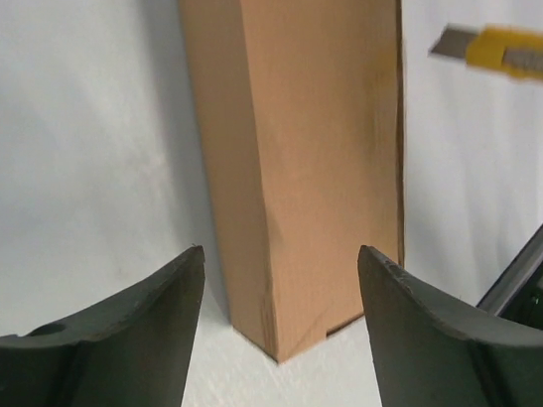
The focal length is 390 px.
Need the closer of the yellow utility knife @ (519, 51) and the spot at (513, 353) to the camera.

the spot at (513, 353)

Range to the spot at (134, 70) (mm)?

roughly 171 mm

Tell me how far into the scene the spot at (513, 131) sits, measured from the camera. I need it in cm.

roughly 39 cm

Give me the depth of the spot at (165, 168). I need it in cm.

roughly 19 cm

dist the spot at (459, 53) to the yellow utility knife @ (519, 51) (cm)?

roughly 3 cm

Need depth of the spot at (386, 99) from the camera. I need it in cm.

roughly 19 cm

